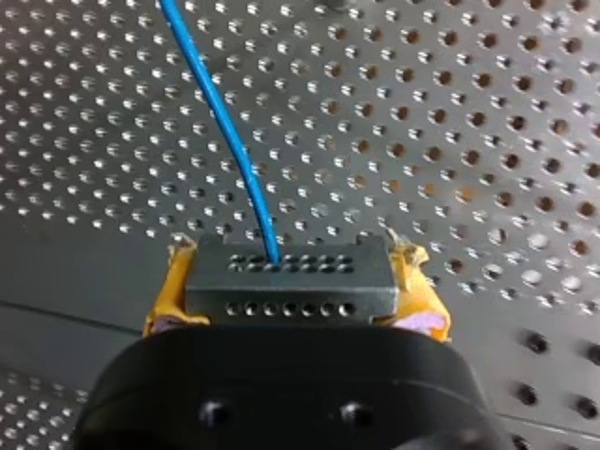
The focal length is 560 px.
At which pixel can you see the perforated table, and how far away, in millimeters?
(501, 141), 317 millimeters

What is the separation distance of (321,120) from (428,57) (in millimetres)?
70

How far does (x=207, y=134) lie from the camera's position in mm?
358

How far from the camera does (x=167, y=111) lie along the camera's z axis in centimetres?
36.8

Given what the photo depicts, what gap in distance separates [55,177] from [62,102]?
0.172 feet

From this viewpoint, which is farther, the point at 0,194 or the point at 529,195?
the point at 0,194

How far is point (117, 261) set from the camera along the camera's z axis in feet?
1.244

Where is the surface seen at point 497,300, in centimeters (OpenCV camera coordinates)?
(11.5, 4.4, 33.0)

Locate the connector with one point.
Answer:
(285, 269)

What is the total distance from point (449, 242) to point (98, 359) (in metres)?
0.251

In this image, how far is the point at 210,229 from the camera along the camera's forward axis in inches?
14.13

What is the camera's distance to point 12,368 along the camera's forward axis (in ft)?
1.366

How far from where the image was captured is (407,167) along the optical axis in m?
0.335

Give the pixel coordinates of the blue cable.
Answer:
(216,113)

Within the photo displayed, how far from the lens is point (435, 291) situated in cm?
33.8

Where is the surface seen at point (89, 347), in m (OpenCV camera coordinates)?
(-0.148, 0.086, 0.393)

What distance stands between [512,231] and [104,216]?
0.260 meters

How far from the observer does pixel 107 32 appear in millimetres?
376

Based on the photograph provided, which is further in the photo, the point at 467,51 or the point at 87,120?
the point at 87,120

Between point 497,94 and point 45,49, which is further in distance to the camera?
point 45,49
